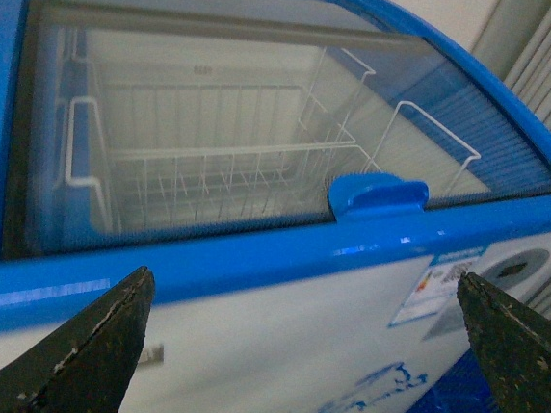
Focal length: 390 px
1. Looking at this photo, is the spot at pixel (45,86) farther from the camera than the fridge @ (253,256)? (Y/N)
Y
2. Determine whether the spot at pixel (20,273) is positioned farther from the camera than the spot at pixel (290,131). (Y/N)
N
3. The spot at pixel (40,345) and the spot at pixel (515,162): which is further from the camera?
the spot at pixel (515,162)
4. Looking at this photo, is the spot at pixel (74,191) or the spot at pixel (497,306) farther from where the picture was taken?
the spot at pixel (74,191)
